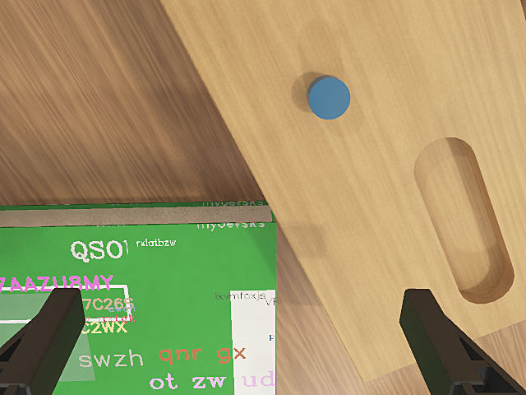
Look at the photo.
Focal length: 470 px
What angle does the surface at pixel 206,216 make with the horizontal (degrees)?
~90°
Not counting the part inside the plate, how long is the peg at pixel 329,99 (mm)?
~6 millimeters
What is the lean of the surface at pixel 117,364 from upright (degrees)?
~90°
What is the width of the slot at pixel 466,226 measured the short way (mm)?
~20 millimeters
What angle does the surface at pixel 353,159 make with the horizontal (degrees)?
~0°
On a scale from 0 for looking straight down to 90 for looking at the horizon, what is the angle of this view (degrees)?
~22°
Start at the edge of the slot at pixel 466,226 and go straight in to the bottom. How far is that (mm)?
~8 millimeters
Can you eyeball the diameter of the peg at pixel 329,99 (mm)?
~12 millimeters
